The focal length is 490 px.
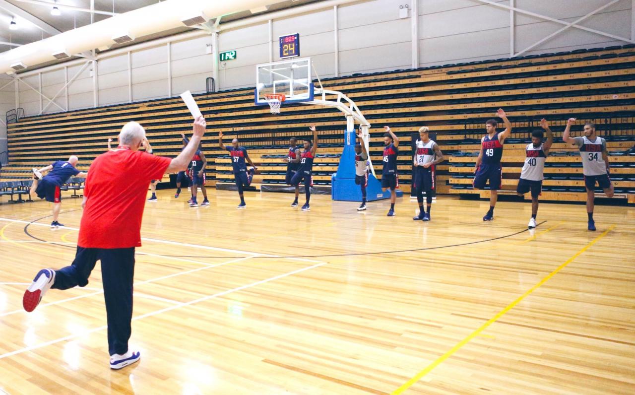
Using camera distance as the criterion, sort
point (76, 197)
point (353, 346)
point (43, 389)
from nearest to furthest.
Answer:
point (43, 389) → point (353, 346) → point (76, 197)

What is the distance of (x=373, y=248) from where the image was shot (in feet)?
21.9

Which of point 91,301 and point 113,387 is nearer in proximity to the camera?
point 113,387

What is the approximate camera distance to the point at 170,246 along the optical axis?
282 inches

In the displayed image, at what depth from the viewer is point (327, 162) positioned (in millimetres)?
15758

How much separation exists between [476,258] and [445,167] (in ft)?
29.7

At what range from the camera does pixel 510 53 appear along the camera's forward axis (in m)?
13.6

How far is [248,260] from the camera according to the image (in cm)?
608

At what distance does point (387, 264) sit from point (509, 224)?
3718 mm

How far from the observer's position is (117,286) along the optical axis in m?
2.94

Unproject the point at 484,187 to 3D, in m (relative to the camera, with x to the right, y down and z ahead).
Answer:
(4.36, -0.25, 12.84)

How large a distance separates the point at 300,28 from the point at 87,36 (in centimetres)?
734

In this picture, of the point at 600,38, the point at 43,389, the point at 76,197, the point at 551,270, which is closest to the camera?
the point at 43,389

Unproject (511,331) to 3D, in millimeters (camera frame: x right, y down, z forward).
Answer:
(1345, 930, 3414)

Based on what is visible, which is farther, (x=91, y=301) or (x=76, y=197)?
(x=76, y=197)

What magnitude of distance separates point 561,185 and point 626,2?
491 cm

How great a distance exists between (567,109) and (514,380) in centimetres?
1169

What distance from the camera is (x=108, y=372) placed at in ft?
9.59

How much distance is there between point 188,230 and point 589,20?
37.1ft

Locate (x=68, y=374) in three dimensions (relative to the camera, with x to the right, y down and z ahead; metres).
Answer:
(-1.46, 1.04, 2.89)

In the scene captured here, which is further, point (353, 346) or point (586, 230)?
point (586, 230)

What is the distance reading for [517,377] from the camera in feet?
8.84

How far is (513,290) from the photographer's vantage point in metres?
4.48
